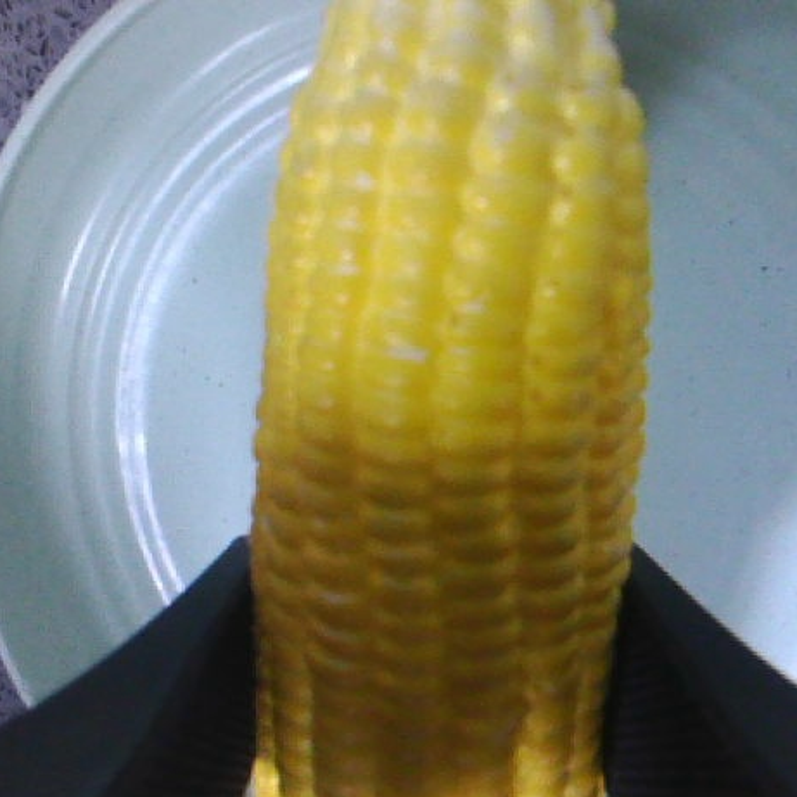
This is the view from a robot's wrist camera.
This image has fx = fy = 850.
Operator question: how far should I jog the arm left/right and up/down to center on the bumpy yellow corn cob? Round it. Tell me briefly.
Adjust 0.00 m right and 0.03 m up.
